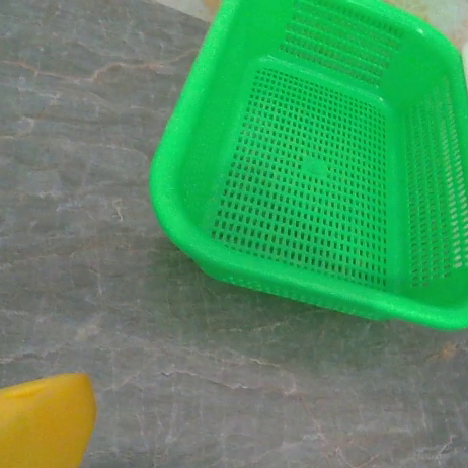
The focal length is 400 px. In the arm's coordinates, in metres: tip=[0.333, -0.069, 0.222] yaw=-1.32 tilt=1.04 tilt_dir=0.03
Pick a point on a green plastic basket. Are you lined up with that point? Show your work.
Green plastic basket: pixel (316, 176)
Spot straight below the gripper: (181, 451)
Gap right in the picture ≈ 0.103 m
Gap up in the picture ≈ 0.253 m
Picture right, in the arm's axes = (cos(yaw), sin(yaw)) = (cos(-1.32), sin(-1.32)) = (0.248, -0.969)
Picture up, in the arm's axes = (-sin(yaw), cos(yaw)) = (0.969, 0.248)
Move = gap right × picture right + gap up × picture up = 0.103 × (0.248, -0.969) + 0.253 × (0.969, 0.248) = (0.271, -0.037) m
Goal = tip + move = (0.333, -0.069) + (0.271, -0.037) = (0.604, -0.106) m
Distance to move = √(0.271² + (-0.037)²) = 0.274 m
Lined up (within 0.02 m)? 0.274 ≥ 0.02, so no
